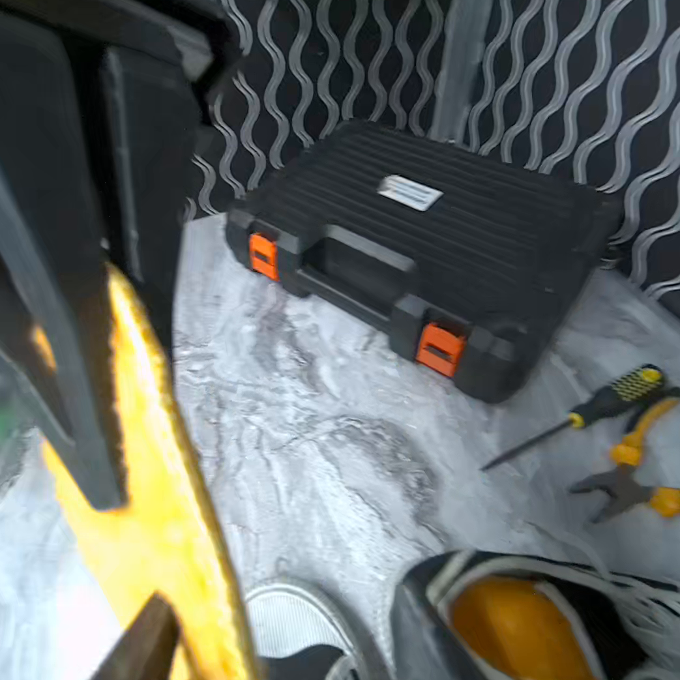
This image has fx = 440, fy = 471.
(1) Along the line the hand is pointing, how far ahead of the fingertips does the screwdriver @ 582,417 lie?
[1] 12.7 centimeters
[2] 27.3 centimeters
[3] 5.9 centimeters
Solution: 2
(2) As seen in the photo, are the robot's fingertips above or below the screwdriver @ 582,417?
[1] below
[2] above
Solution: 1
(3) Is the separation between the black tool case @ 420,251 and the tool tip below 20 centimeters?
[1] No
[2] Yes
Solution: 1
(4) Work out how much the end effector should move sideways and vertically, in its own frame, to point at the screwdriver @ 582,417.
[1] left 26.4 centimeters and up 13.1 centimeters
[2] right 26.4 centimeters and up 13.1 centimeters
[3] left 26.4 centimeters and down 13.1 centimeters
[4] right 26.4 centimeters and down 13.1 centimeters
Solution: 4
